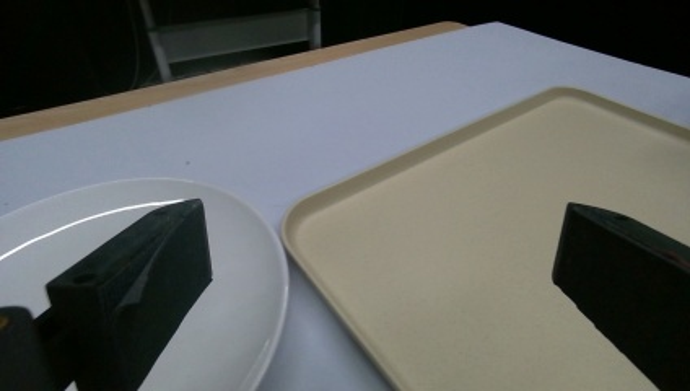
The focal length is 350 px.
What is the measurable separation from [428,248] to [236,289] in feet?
0.44

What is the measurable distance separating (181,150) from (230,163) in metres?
0.06

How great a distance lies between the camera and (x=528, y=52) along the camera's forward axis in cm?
52.7

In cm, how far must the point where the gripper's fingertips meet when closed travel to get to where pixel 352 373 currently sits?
12.9

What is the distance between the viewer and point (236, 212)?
247 millimetres

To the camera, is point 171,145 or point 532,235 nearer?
point 532,235

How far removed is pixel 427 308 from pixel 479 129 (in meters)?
0.21

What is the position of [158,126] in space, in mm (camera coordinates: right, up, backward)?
(-210, 79, -390)

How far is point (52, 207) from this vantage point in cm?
29.4

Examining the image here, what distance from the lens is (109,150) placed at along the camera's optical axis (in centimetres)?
36.1

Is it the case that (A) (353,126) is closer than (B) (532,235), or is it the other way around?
(B) (532,235)

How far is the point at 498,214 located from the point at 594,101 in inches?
9.54

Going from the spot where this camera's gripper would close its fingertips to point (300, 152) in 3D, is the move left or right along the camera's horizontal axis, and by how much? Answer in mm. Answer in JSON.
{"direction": "left", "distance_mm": 55}

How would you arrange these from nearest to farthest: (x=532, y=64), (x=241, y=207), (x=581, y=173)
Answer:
(x=241, y=207) → (x=581, y=173) → (x=532, y=64)

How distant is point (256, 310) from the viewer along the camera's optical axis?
210 mm

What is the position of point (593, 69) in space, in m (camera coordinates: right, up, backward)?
(0.343, 0.179, -0.484)

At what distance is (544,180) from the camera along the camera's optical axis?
306 millimetres

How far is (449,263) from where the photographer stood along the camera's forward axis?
24.3 cm

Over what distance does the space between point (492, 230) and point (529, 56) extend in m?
0.38

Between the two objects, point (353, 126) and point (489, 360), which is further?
point (353, 126)

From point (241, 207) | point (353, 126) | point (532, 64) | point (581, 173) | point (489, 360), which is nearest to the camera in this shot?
point (489, 360)

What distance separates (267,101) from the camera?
423 mm

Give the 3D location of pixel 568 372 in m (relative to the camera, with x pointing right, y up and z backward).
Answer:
(0.121, -0.095, -0.190)

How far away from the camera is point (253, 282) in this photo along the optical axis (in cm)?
22.0

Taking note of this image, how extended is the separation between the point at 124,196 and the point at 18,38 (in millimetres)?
1286

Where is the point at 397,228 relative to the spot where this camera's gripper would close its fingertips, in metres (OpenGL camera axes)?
(0.030, -0.018, -0.155)

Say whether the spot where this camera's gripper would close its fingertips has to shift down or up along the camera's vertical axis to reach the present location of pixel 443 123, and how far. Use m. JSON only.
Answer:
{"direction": "up", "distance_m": 0.087}
